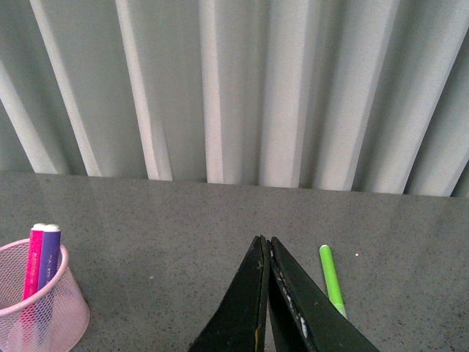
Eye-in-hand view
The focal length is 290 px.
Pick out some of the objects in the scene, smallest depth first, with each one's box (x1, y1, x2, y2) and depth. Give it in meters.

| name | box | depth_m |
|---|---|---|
| pink mesh basket | [0, 239, 89, 352] | 0.275 |
| pink marker | [23, 224, 45, 300] | 0.284 |
| purple marker | [37, 224, 61, 291] | 0.290 |
| green marker | [320, 245, 347, 318] | 0.379 |

